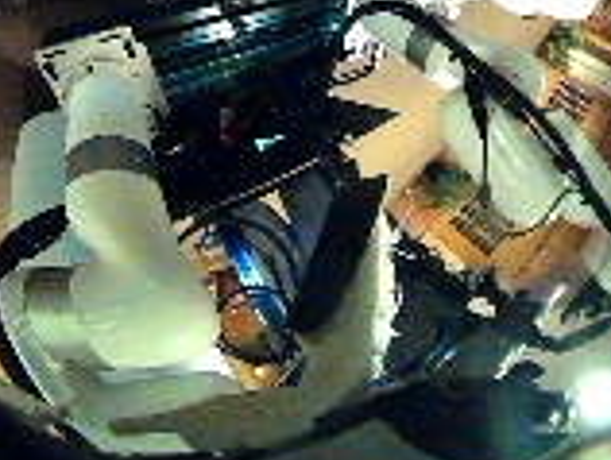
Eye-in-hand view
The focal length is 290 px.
Prompt: Estimate the distance between the camera and the spot at x=508, y=1. I need it in cm. Round it. Leave out the unit.
Response: 75

Prompt: What's the straight distance from the spot at x=508, y=1 over to the spot at x=203, y=5? I need it in cm. Round it. Leave out the unit.
Response: 114

Prompt: How far from the camera would you say the spot at x=203, y=5 is? I need it in cm. Round it. Leave out the unit.
Response: 28

Prompt: Camera distance of the spot at x=392, y=156? I need it in cm. Round it. Leave out the unit.
Response: 335

Prompt: is the spot at x=504, y=83 further away than 60 cm from cam
Reply YES or NO.
Response: NO

Prompt: What's the spatial distance between the spot at x=392, y=156 and the spot at x=485, y=48? I need it in cm. Round it. Leave out the unit.
Response: 318

Prompt: The spot at x=485, y=48 closer than the spot at x=380, y=148? Reply YES or NO.
Response: YES

Prompt: Quick sanity check: the spot at x=210, y=121 more than 90 cm out from the camera? Reply YES or NO.
Response: NO

